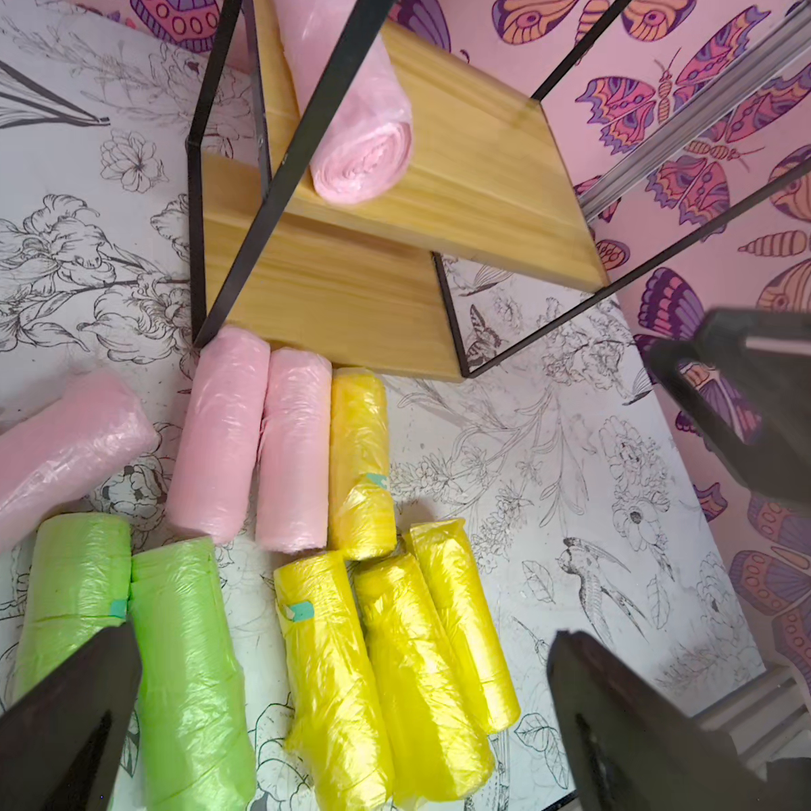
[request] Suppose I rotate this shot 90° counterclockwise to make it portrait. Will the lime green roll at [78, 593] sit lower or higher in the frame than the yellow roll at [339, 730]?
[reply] lower
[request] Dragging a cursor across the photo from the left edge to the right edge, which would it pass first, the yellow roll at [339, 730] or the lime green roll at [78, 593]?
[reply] the lime green roll
